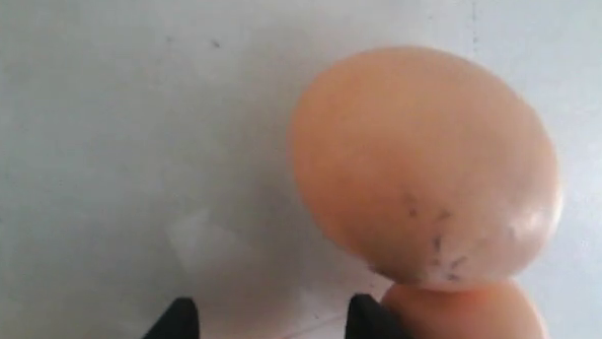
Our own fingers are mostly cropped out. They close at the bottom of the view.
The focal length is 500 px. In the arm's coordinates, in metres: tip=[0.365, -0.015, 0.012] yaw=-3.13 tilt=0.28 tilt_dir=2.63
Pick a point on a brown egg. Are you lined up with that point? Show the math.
Brown egg: at (425, 165)
Where the gripper would land: (274, 333)
Gap right in the picture: about 0.021 m
Gap up in the picture: about 0.051 m
Picture right, in the arm's axes = (cos(yaw), sin(yaw)) = (cos(-3.13), sin(-3.13)) = (-1.000, -0.012)
Picture up, in the arm's axes = (-sin(yaw), cos(yaw)) = (0.012, -1.000)
Move = gap right * picture right + gap up * picture up = 0.021 * (-1.000, -0.012) + 0.051 * (0.012, -1.000) = (-0.020, -0.051) m
New position = tip + move = (0.365, -0.015) + (-0.020, -0.051) = (0.345, -0.066) m
Length of the move = sqrt((-0.020)^2 + (-0.051)^2) = 0.055 m
Lined up (within 0.02 m)? 0.055 >= 0.02, so no
